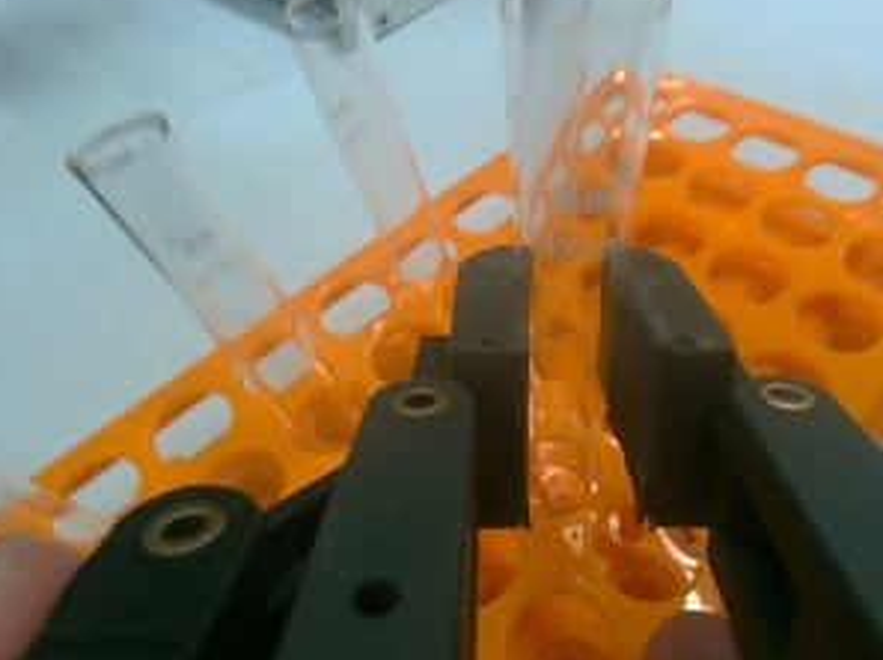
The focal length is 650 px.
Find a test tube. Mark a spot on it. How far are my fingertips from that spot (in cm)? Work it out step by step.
Where the fingertips would meet: pixel (567, 346), depth ≈ 11.2 cm
Test tube: pixel (322, 19), depth ≈ 11.6 cm
Forward = object depth - fingertip depth = 11.6 - 11.2 = 0.4 cm
Right of the fingertips ≈ -4.4 cm
Down from the fingertips ≈ -5.9 cm
Total distance = √(forward² + right² + down²) = √(0.4² + (-4.4)² + (-5.9)²) = 7.4 cm
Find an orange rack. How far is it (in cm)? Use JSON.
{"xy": [833, 242], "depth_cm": 15.6}
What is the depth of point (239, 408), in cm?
14.3
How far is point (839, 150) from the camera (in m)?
0.178
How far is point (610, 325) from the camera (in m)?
0.088
